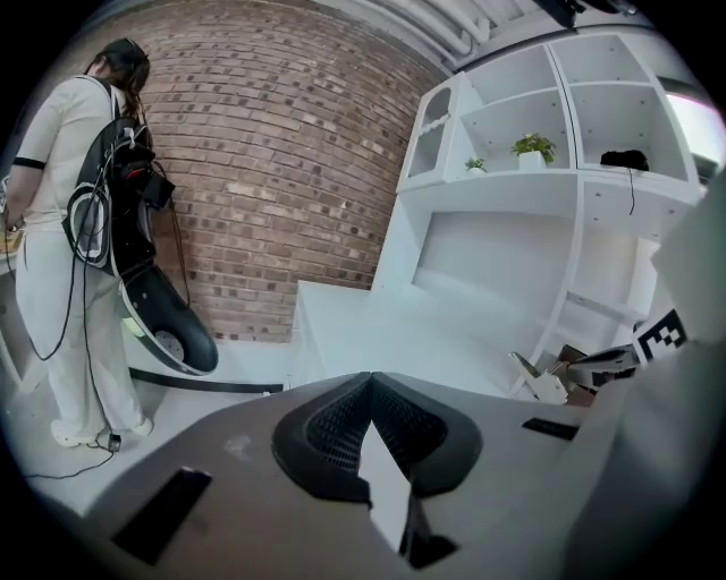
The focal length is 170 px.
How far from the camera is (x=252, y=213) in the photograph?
2.035ft

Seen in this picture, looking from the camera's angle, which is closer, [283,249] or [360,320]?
[360,320]

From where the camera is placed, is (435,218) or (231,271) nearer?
(231,271)

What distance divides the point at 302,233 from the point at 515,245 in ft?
2.950

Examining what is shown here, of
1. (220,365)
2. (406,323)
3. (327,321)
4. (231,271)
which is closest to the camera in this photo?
(327,321)

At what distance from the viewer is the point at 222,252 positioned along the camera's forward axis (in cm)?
61.2

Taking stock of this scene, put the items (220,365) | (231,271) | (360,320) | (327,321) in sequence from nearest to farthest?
1. (327,321)
2. (360,320)
3. (231,271)
4. (220,365)

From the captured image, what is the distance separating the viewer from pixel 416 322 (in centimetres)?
60.4

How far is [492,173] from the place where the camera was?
1.176ft

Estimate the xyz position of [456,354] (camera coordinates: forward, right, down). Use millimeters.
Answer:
(430, 249, 180)

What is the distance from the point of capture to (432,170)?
0.539 meters

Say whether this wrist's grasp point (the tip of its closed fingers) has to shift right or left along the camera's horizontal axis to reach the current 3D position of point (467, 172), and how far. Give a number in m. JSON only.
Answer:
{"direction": "right", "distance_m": 0.323}

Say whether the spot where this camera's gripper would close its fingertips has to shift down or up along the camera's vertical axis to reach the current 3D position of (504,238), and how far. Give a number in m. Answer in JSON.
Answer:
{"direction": "up", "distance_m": 0.259}

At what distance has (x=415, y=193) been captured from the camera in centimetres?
67.2

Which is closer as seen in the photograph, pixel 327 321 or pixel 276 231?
pixel 327 321

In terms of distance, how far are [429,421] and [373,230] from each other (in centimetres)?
91.7

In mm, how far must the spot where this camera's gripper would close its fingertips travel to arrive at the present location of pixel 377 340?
294

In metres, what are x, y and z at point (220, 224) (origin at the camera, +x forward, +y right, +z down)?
(0.573, -0.619, -0.275)

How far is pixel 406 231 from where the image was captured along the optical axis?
2.697 feet

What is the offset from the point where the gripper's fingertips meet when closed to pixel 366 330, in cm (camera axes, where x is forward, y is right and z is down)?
(32.5, -0.8, 5.2)

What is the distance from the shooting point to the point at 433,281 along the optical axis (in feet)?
2.883

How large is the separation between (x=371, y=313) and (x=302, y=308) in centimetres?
22.3

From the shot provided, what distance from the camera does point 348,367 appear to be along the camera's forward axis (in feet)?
0.896

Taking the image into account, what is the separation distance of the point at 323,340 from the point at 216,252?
2.234ft

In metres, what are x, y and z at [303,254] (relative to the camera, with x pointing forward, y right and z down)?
(0.779, -0.301, -0.168)

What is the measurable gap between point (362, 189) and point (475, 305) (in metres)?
0.764

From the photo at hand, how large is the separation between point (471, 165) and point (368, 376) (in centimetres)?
65.9
